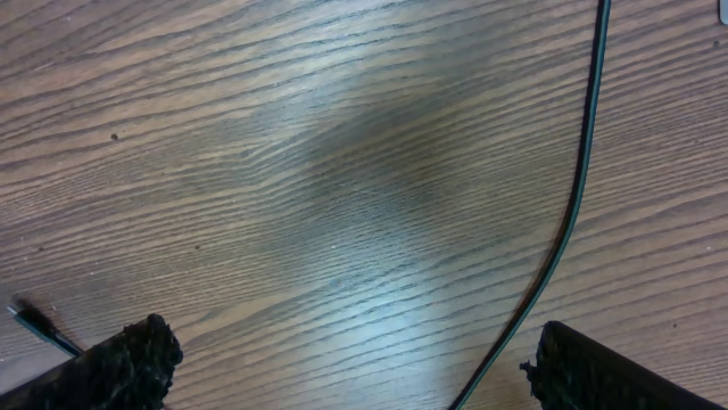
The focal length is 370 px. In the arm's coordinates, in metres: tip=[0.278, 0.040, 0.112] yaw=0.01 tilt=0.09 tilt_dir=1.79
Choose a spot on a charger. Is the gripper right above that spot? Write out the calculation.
Charger: pixel (584, 148)
Where the gripper would land: (365, 192)
Offset right in the picture: about 0.117 m
Offset up in the picture: about 0.027 m
Picture right, in the arm's axes = (cos(yaw), sin(yaw)) = (cos(0.01), sin(0.01)) = (1.000, 0.010)
Picture up, in the arm's axes = (-sin(yaw), cos(yaw)) = (-0.010, 1.000)
Move = offset right * picture right + offset up * picture up = 0.117 * (1.000, 0.010) + 0.027 * (-0.010, 1.000) = (0.117, 0.028) m
Target = tip + move = (0.278, 0.040) + (0.117, 0.028) = (0.395, 0.068) m
Length of the move = sqrt(0.117^2 + 0.028^2) = 0.120 m
Lined up (within 0.02 m)? 0.120 >= 0.02, so no
